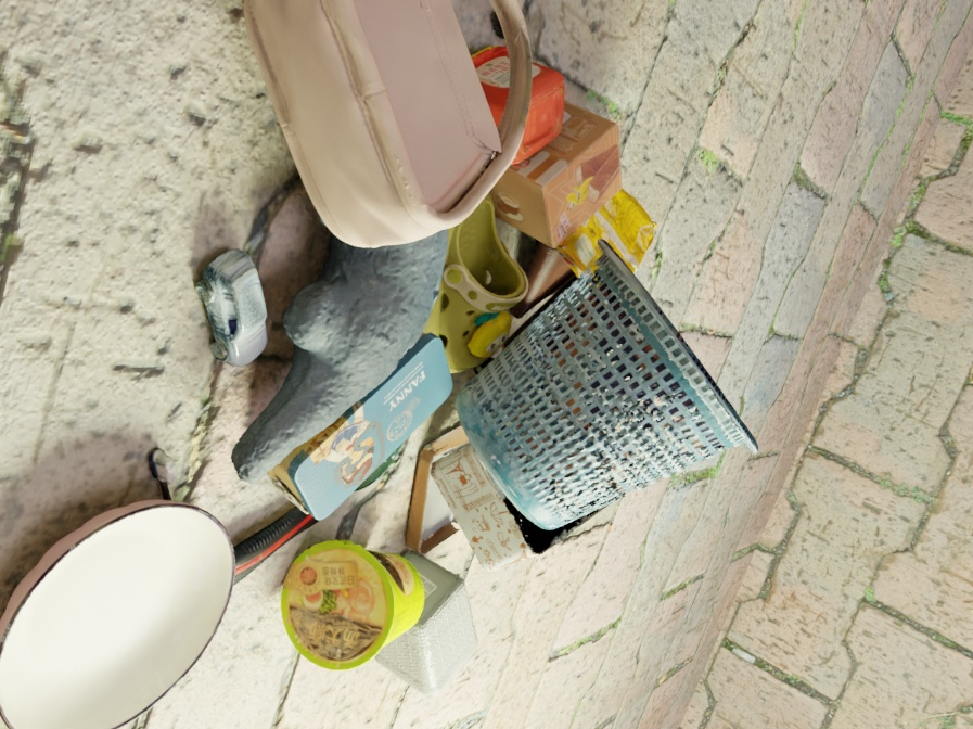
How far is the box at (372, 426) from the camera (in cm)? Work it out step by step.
Opposite edges: (290, 501), (447, 361)
True size: about 17.4 cm
Size in pixels = sqrt((447 - 290)^2 + (501 - 361)^2) = 210 px
Focal length: about 1000 px
Distance = focal length * true size / size in pixels = 1000 * 17.4 / 210 = 82.9 cm
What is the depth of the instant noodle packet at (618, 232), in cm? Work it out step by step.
Opposite edges: (576, 275), (646, 211)
True size: about 9.2 cm
Size in pixels = sqrt((646 - 576)^2 + (275 - 211)^2) = 95 px
Distance = focal length * true size / size in pixels = 1000 * 9.2 / 95 = 96.8 cm
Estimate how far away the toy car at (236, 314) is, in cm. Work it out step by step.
Opposite edges: (222, 252), (247, 364)
True size: about 8.0 cm
Size in pixels = sqrt((247 - 222)^2 + (364 - 252)^2) = 115 px
Distance = focal length * true size / size in pixels = 1000 * 8.0 / 115 = 69.6 cm
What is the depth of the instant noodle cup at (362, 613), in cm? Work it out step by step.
Opposite edges: (280, 602), (424, 602)
True size: about 13.5 cm
Size in pixels = 424 - 280 = 144 px
Distance = focal length * true size / size in pixels = 1000 * 13.5 / 144 = 93.8 cm
